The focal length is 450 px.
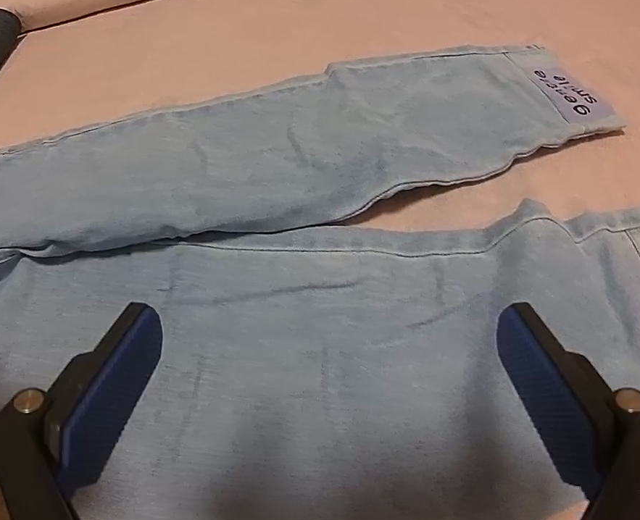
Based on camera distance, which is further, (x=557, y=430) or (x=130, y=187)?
(x=130, y=187)

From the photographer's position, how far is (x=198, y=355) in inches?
9.49

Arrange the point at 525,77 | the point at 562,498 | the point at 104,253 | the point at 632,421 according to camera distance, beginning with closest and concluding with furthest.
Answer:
1. the point at 632,421
2. the point at 562,498
3. the point at 104,253
4. the point at 525,77

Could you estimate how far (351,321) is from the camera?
0.795 ft

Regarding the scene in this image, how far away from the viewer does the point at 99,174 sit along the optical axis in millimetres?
328

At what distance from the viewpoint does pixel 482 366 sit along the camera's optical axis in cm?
21.6

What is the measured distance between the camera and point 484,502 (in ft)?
0.588

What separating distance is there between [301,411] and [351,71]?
0.290 meters

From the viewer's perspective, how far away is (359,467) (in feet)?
0.653

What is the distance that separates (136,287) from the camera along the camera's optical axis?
0.270m

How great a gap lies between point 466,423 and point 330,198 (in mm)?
155

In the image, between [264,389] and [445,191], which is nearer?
[264,389]

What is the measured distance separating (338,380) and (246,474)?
0.069m

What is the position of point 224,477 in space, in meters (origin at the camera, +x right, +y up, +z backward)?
(-0.048, -0.112, -0.202)

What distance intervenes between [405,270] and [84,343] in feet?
0.666

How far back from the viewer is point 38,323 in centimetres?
25.8

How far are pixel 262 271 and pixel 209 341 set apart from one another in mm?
54

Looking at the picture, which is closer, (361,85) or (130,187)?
(130,187)

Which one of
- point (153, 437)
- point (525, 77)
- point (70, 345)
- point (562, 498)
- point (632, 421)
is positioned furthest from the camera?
point (525, 77)

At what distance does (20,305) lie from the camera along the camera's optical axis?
10.47 inches

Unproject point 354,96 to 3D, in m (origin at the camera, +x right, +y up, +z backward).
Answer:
(0.028, 0.133, -0.346)

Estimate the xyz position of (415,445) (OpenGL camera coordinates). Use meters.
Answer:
(0.045, -0.092, -0.201)

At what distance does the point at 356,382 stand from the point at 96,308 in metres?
0.171
